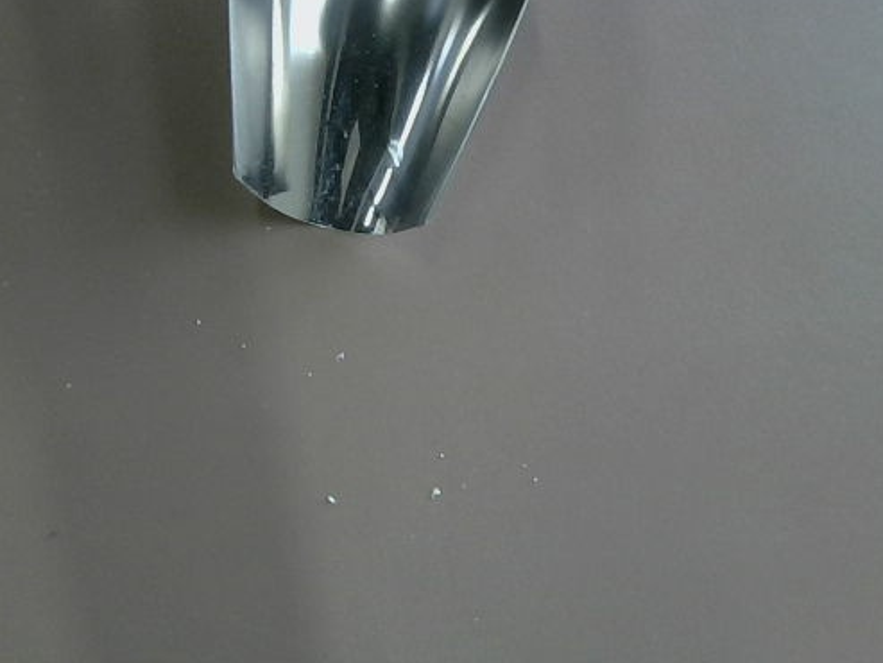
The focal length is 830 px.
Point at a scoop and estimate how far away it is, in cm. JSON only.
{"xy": [380, 15], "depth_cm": 27.2}
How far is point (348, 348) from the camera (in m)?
0.305
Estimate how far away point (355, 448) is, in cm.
30.9
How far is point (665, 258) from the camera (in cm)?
30.3
